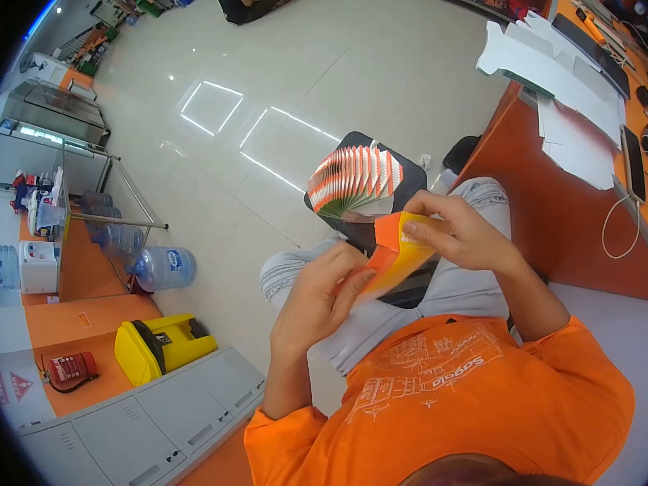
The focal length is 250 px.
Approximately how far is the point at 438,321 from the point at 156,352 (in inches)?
47.24

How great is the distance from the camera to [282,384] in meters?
0.288

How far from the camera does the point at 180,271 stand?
50.73 inches

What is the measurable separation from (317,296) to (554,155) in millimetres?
389

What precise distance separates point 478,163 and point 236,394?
4.278ft

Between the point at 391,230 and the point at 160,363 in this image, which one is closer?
the point at 391,230

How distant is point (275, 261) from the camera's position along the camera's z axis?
0.596 meters

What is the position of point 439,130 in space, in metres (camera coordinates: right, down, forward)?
(0.693, -0.696, 1.284)

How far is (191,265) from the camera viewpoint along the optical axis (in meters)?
1.400

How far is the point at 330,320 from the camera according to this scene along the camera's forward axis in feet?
0.848

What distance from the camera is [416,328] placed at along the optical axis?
475 millimetres

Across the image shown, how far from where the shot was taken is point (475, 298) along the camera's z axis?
46.0 centimetres

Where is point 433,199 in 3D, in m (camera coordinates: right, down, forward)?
(0.115, -0.047, 0.244)

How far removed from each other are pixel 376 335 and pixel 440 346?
0.181 meters

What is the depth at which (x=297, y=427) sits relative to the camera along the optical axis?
27.2 centimetres

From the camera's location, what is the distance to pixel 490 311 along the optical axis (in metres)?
0.418

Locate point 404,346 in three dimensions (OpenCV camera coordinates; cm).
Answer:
(14.9, 19.7, 42.3)

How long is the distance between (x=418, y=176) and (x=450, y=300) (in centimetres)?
35.5

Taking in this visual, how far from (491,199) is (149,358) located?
1397 millimetres
